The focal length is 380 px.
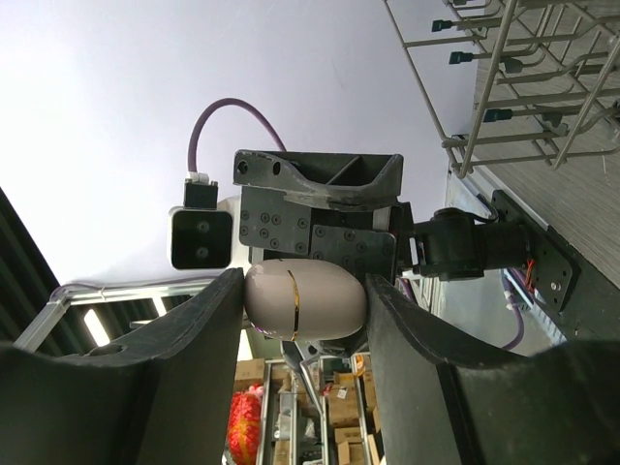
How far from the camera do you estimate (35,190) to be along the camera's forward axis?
77.6 centimetres

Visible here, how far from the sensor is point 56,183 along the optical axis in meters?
0.769

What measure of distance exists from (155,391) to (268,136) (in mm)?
700

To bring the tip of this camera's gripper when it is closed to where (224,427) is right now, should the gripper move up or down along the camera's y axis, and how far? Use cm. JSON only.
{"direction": "down", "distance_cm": 3.8}

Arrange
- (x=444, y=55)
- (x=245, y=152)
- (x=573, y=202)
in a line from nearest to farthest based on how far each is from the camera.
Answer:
(x=245, y=152) → (x=573, y=202) → (x=444, y=55)

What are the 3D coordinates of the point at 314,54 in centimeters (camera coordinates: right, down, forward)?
(0.5, -30.6, 65.3)

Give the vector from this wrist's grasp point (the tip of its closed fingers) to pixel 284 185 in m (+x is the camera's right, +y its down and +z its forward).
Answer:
(-0.011, -0.042, 0.049)

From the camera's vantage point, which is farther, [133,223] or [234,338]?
[133,223]

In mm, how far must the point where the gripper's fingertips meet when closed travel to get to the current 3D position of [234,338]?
39

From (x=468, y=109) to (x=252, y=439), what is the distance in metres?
3.932

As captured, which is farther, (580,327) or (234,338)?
(580,327)

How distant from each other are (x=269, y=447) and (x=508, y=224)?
13.243ft

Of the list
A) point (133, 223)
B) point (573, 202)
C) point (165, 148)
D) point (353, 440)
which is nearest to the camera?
point (573, 202)

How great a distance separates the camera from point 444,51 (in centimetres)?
65.2

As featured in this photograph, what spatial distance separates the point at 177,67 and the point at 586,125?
24.04 inches

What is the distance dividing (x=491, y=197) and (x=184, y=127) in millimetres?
554

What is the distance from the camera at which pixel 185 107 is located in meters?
0.693

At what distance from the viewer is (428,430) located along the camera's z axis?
70mm

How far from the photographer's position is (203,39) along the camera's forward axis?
2.077 ft

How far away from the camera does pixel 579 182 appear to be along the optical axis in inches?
15.27

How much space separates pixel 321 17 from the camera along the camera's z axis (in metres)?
0.622

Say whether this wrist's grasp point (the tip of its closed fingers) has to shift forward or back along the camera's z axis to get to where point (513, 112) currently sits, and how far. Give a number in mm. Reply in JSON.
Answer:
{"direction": "forward", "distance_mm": 154}

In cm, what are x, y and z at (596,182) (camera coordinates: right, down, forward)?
(27.7, -4.8, 36.4)

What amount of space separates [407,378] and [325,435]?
4.149m

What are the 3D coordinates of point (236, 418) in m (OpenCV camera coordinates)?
(-0.783, 1.951, 3.956)

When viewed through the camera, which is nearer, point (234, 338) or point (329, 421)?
point (234, 338)

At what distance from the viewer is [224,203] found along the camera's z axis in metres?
0.274
